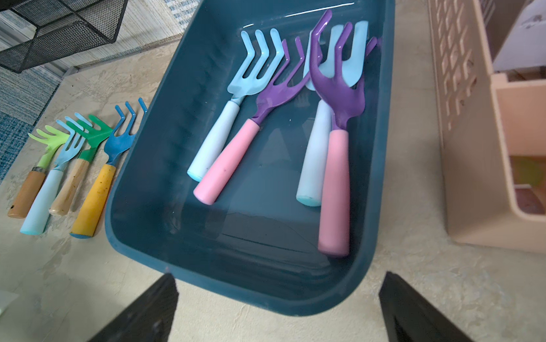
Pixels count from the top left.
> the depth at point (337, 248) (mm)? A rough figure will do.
172
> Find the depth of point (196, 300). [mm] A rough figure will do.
234
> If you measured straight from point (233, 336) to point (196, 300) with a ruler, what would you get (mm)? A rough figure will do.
53
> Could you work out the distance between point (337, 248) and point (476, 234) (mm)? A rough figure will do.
87
